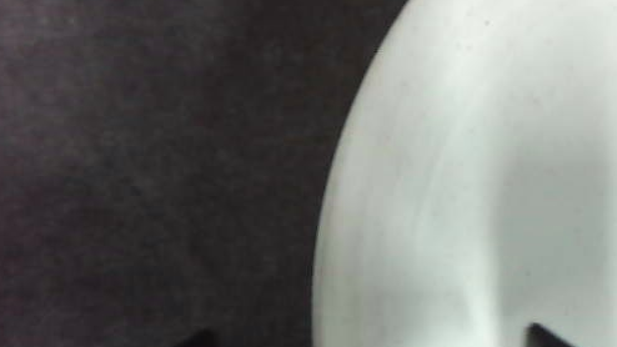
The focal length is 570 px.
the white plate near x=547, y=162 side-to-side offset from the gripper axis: Right: 41 mm
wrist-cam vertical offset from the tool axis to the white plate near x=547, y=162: Up: 33 mm
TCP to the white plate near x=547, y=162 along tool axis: 27 mm
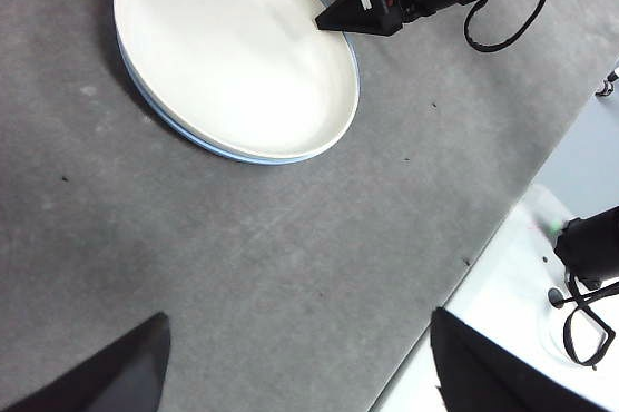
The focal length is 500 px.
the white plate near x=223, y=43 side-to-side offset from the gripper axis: Left: 67 mm
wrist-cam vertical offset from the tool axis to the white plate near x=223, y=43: Up: 48 mm
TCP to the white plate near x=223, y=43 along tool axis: 334 mm
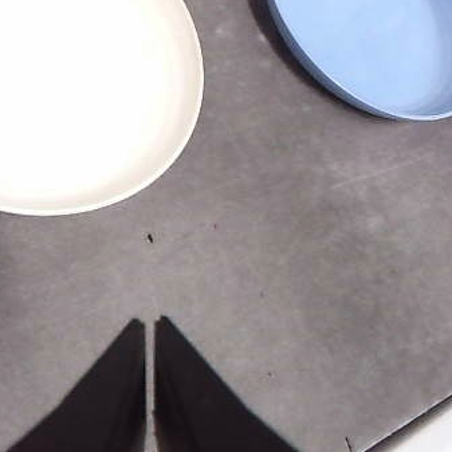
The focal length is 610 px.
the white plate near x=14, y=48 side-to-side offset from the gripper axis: Left: 80 mm
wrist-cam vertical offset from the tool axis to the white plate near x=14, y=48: Up: 24 mm
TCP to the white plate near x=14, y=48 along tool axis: 251 mm
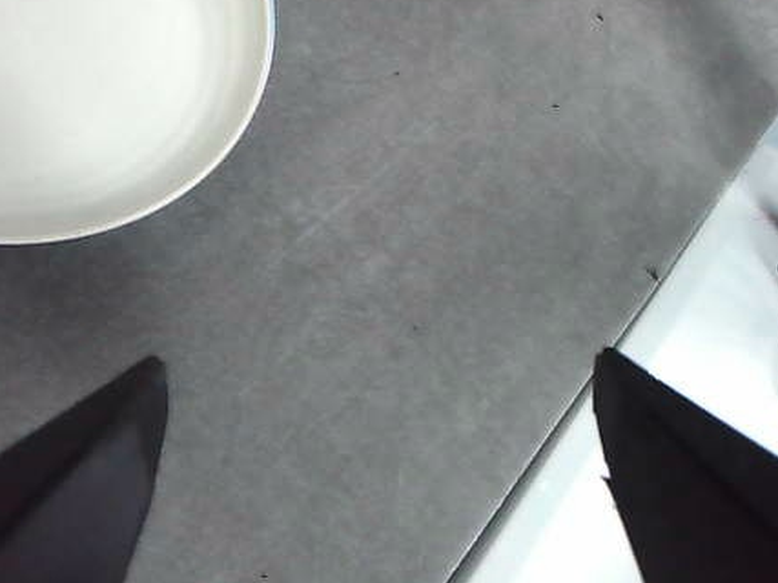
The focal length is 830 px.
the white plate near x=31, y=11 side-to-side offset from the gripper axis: Left: 137 mm
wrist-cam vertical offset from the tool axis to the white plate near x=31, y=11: Up: 19 mm
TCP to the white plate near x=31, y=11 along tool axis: 219 mm
